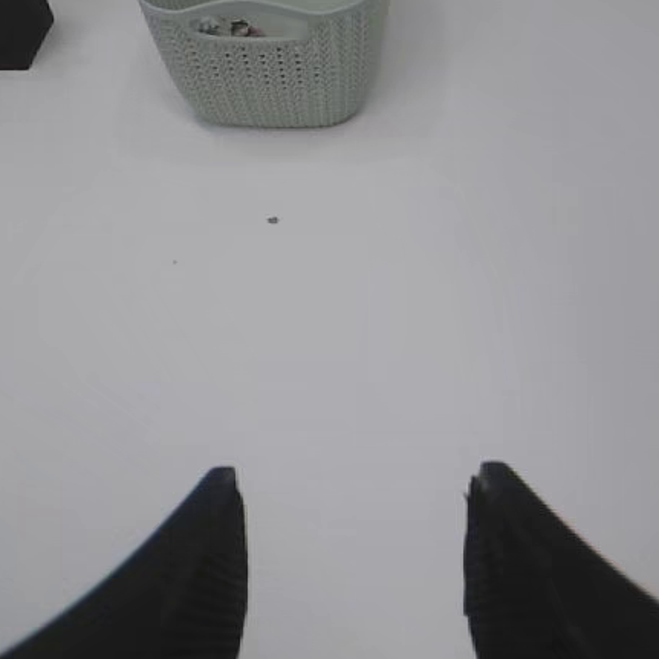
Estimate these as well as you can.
Ignoring left-right and up-down, how far ahead of the fingers along the approach axis is the basket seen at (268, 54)? Use centimeters. 38.4 cm
To point the jaws dead-on at the basket, how much should they move horizontally and vertically in the gripper's frame? Use centimeters. left 4.3 cm / up 3.6 cm
